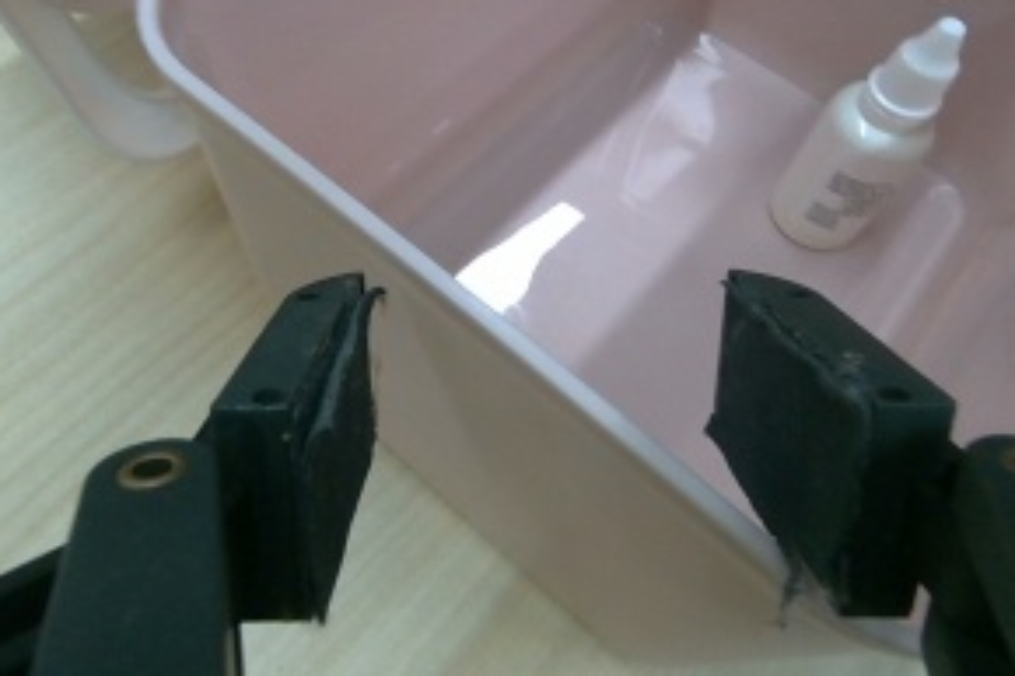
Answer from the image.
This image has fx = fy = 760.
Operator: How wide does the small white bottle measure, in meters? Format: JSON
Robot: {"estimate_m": 0.031}
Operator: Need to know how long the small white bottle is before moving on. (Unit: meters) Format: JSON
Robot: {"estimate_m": 0.080}
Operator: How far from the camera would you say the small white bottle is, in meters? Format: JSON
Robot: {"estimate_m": 0.216}
